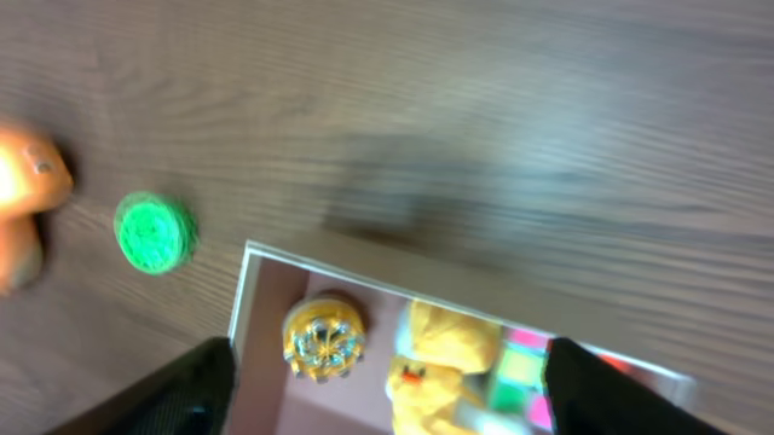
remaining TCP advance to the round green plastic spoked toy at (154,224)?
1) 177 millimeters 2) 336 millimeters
1
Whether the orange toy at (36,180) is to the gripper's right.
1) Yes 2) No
2
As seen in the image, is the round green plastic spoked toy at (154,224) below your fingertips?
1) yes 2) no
2
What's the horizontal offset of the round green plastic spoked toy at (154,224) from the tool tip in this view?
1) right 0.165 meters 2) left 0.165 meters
2
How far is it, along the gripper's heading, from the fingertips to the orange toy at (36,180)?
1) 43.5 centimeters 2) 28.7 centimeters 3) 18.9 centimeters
3
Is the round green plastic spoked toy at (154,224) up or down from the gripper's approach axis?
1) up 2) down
2
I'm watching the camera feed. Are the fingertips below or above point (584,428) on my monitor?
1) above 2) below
1
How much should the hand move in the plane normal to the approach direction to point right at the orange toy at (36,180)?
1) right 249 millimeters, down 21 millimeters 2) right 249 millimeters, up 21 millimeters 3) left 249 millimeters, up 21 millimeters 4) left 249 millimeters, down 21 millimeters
4
